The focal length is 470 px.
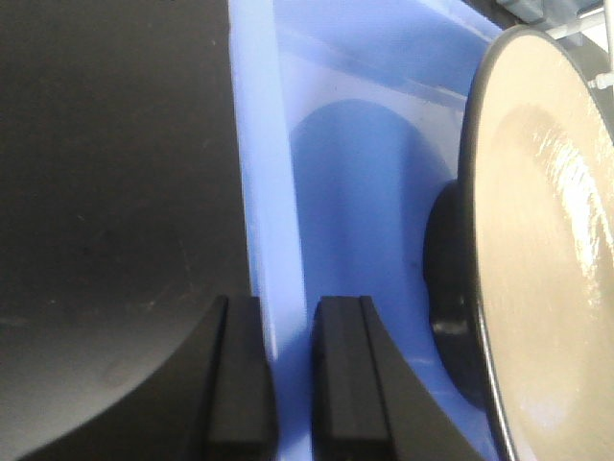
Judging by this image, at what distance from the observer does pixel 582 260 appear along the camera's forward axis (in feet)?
0.870

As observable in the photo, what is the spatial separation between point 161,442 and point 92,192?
0.290 meters

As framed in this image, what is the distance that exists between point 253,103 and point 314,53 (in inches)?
3.59

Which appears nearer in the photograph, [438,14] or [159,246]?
[438,14]

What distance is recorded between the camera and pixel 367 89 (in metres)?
0.217

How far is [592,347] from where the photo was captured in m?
0.244

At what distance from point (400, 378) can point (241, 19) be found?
92mm

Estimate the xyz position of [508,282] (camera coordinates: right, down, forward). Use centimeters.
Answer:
(8.4, 2.9, 19.0)

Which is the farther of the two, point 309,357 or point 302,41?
point 302,41

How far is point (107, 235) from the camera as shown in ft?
1.056

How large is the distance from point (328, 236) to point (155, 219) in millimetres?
182

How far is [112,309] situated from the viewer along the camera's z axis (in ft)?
1.022

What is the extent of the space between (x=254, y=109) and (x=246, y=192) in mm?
21

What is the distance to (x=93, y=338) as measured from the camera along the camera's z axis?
301 mm

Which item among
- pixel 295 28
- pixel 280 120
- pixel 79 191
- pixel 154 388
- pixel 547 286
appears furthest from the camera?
pixel 79 191

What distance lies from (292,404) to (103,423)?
0.138ft

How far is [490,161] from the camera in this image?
19.6 cm

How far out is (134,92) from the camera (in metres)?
0.343

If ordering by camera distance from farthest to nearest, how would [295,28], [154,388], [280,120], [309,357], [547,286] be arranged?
[547,286], [295,28], [280,120], [309,357], [154,388]

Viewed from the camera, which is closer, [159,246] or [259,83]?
[259,83]

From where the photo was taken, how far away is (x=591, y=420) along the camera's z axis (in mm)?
210

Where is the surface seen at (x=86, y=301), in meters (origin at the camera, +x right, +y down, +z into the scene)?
(-0.132, 0.057, 0.303)

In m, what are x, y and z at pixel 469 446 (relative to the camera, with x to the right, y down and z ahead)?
(0.024, 0.032, 0.066)
